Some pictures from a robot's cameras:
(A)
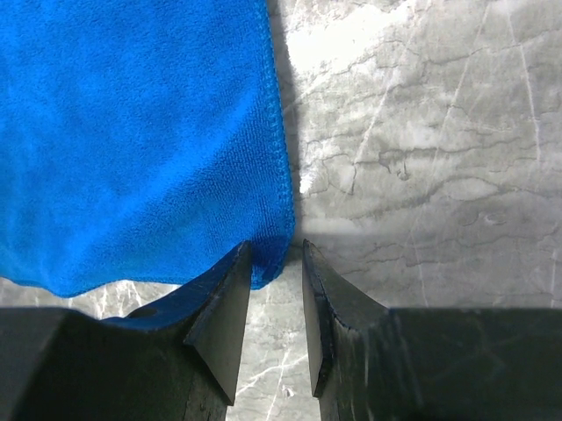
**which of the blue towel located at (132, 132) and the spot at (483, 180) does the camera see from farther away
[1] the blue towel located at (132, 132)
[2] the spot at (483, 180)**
1

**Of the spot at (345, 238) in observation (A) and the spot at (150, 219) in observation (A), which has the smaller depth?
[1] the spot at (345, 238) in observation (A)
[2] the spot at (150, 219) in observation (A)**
1

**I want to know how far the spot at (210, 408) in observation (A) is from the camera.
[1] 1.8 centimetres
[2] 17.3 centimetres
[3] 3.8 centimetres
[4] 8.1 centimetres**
4

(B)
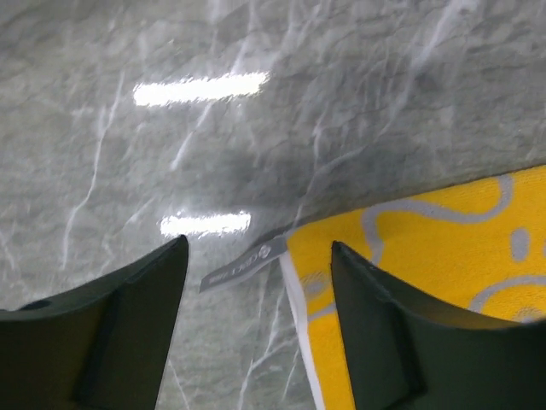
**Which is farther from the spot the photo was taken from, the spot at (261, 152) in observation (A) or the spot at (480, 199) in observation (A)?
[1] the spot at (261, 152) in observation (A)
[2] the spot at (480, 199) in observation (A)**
1

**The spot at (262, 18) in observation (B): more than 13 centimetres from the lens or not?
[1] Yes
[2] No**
1

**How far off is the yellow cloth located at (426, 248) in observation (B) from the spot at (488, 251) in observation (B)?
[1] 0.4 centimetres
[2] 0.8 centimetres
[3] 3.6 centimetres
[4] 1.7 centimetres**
3

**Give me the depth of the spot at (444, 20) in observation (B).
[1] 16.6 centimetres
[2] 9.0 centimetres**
1

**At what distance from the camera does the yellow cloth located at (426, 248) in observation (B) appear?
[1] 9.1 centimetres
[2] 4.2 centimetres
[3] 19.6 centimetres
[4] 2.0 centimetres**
3

